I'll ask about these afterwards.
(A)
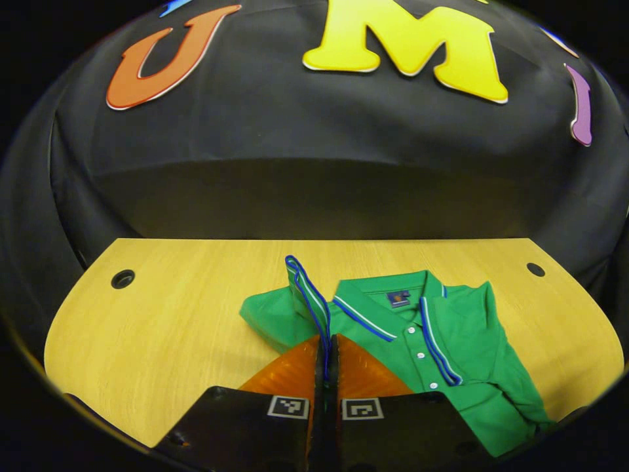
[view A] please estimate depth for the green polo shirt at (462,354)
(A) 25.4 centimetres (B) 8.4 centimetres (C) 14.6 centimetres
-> C
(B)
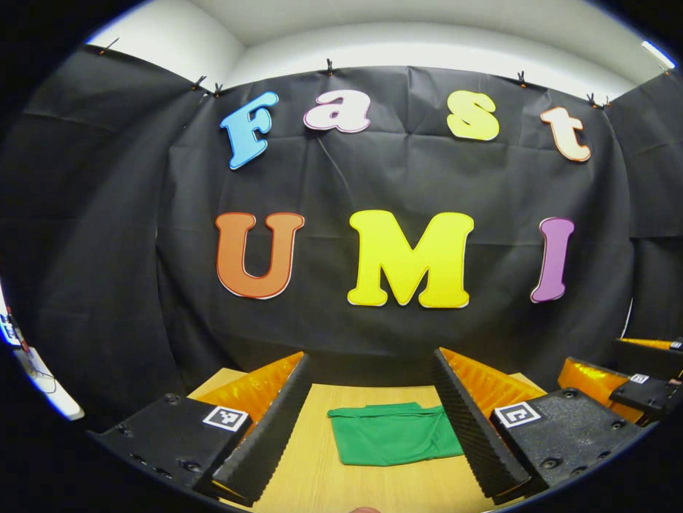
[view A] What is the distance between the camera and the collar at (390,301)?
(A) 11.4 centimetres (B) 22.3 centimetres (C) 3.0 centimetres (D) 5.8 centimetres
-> B
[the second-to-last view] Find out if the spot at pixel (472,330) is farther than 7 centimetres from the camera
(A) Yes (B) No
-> A
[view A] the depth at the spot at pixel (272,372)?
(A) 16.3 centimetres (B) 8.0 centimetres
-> B
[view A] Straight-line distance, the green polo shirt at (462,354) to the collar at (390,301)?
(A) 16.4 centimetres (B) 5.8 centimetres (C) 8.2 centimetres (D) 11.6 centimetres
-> D
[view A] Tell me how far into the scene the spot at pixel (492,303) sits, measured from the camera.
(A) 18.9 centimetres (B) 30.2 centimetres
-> A
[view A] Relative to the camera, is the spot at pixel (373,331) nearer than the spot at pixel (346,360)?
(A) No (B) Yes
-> A
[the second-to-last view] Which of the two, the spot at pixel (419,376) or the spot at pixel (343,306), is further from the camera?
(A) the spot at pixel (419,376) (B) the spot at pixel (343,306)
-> B
